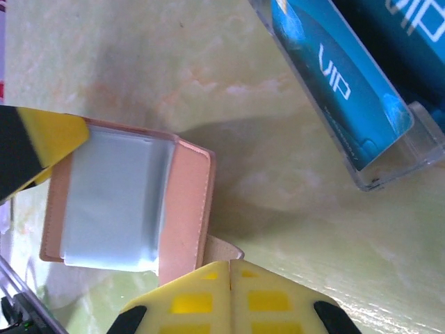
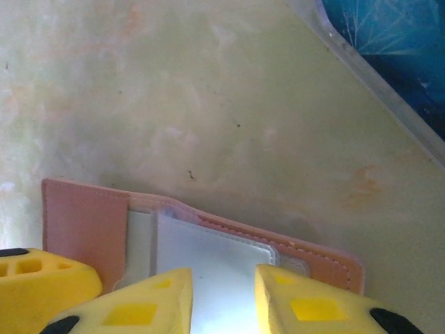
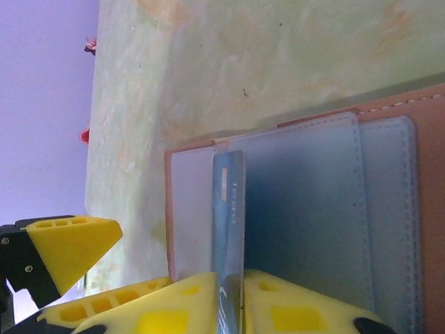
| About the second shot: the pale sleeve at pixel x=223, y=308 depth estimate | 11.7 centimetres |
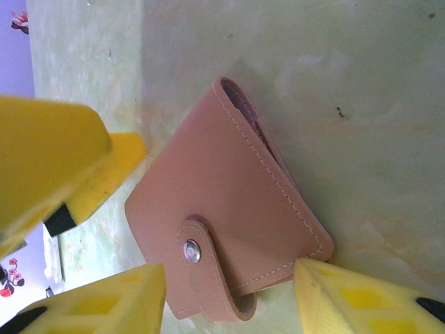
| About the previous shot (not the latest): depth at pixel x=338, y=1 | 9.4 centimetres |
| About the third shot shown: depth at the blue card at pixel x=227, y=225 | 10.4 centimetres |
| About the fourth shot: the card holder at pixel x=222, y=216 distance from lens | 10.5 centimetres |
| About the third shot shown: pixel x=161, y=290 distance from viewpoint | 8.0 centimetres |
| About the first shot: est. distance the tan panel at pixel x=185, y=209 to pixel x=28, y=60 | 41.7 centimetres |
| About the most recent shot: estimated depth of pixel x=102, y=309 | 7.3 centimetres |
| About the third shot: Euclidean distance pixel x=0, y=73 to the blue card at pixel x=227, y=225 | 62.1 centimetres |
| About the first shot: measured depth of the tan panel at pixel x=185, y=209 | 14.4 centimetres |
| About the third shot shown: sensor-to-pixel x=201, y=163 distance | 16.0 centimetres |
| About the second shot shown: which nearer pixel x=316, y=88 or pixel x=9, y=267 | Pixel x=316, y=88 |
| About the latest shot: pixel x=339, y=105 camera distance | 8.2 centimetres |
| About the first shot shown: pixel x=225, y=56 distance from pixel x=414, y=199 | 12.4 centimetres |
